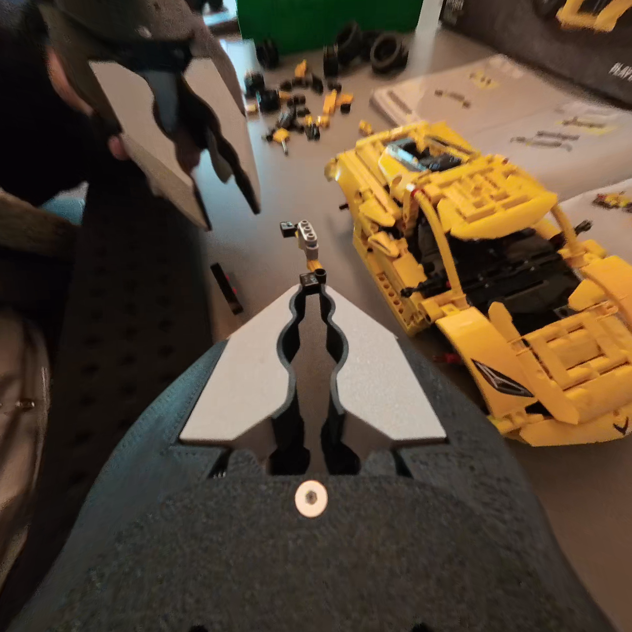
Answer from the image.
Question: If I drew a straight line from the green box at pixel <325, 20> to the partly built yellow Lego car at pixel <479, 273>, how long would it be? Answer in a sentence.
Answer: Going straight from the green box at pixel <325, 20> to the partly built yellow Lego car at pixel <479, 273> covers 49.6 centimeters.

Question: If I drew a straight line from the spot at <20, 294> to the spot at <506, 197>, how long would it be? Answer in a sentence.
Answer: Going straight from the spot at <20, 294> to the spot at <506, 197> covers 41.0 centimeters.

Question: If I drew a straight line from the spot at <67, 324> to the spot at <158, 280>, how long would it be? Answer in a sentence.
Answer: Going straight from the spot at <67, 324> to the spot at <158, 280> covers 6.7 centimeters.

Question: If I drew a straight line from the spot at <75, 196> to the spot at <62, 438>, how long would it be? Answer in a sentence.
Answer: Going straight from the spot at <75, 196> to the spot at <62, 438> covers 31.4 centimeters.

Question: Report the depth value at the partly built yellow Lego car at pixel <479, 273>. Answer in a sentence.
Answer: The range from the camera to the partly built yellow Lego car at pixel <479, 273> is 16.7 centimeters.

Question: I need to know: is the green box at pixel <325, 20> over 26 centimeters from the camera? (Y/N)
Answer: Y

